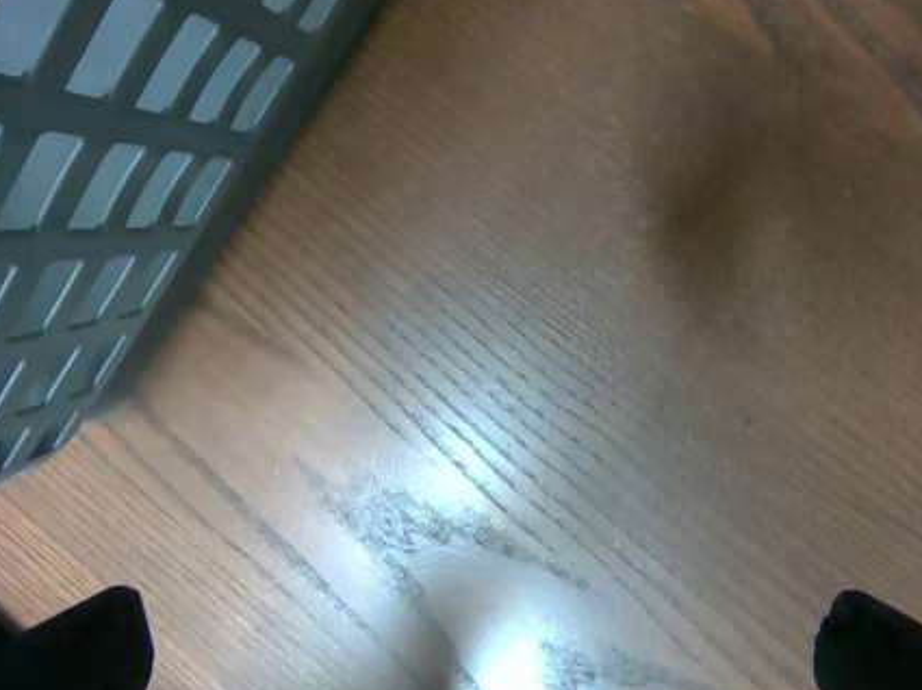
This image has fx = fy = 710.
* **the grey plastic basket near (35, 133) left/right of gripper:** left
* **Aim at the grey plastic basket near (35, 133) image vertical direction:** up
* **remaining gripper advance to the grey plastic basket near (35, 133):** 3.2 inches
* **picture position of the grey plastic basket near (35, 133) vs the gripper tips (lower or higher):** higher
